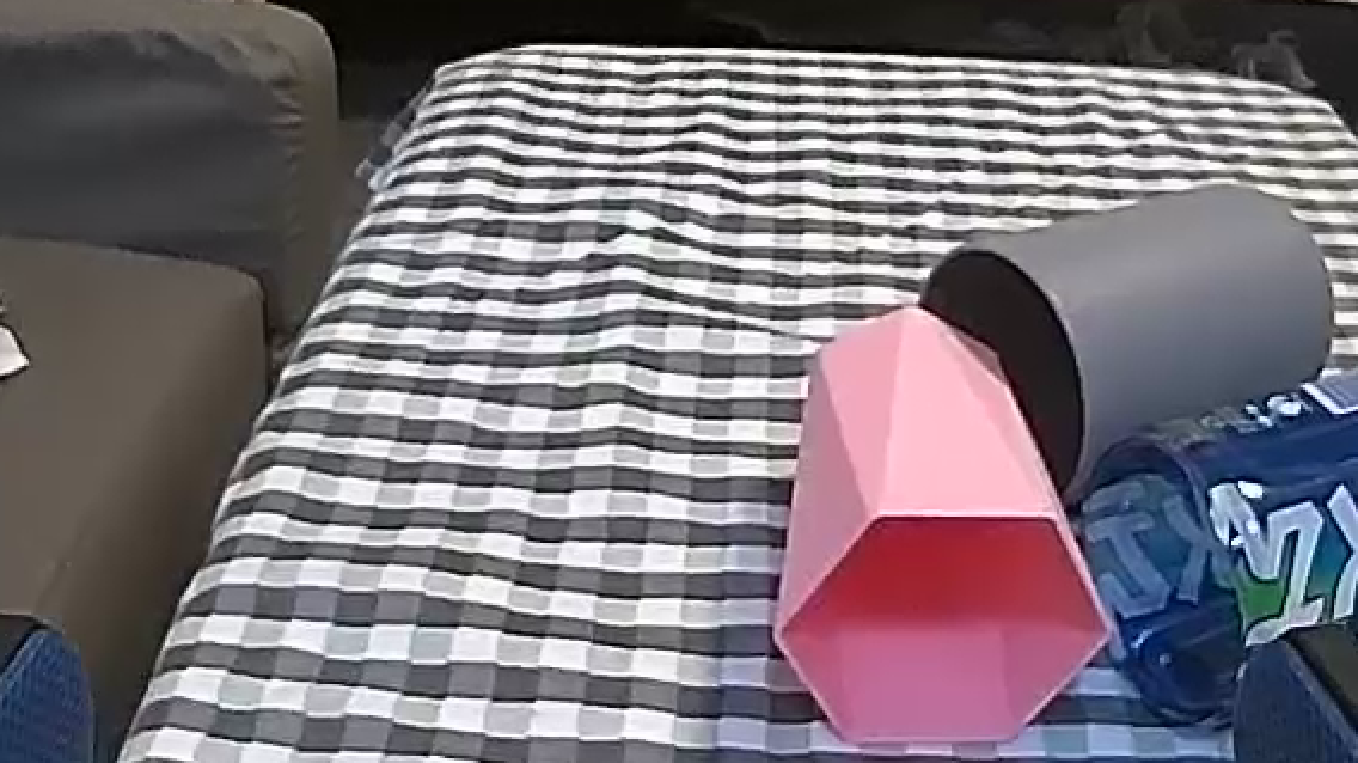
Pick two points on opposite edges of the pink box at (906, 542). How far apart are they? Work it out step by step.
True size ≈ 5.9 cm
Edges: (781, 595), (1050, 483)
Size in pixels = √((1050 − 781)² + (595 − 483)²) = 291 px
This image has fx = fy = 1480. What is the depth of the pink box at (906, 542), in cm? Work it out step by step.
Distance = focal length × true size ÷ size in pixels = 1480 × 5.9 ÷ 291 = 30.0 cm
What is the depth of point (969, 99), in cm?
60.6
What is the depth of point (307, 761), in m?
0.292
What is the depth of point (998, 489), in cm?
28.8
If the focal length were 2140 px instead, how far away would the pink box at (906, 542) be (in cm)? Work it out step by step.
Distance = focal length × true size ÷ size in pixels = 2140 × 5.9 ÷ 291 = 43.4 cm
